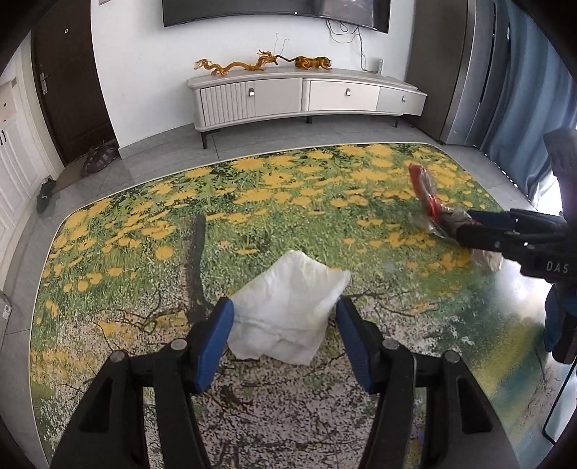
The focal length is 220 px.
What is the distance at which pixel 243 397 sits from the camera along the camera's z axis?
9.6cm

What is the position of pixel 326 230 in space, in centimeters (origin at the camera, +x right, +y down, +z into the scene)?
(3.1, -1.0, 16.9)

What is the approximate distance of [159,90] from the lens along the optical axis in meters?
0.960

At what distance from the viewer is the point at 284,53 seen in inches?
41.07

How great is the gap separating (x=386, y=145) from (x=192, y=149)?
1.212 metres

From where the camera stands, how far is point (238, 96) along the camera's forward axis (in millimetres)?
980

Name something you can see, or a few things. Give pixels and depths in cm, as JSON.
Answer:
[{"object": "crumpled white tissue", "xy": [288, 288], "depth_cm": 12.8}, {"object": "low white TV cabinet", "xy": [307, 97], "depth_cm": 111.9}, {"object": "flower-printed table", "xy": [252, 201], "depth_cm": 18.9}, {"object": "wrapper", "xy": [426, 191], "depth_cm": 15.8}]

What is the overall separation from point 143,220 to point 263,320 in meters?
0.149

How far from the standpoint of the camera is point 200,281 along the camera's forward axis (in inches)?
5.52

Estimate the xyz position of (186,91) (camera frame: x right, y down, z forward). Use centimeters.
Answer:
(-62.1, -95.0, 104.8)

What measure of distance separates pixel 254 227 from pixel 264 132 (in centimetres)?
130.1

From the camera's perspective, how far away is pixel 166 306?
0.127 m

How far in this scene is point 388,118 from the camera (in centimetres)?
164.3

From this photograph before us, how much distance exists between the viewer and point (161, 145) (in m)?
1.226

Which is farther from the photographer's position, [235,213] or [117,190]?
[117,190]

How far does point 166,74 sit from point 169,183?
1322 millimetres

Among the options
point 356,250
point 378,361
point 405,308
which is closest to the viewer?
point 378,361

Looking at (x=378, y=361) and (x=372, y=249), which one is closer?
(x=378, y=361)
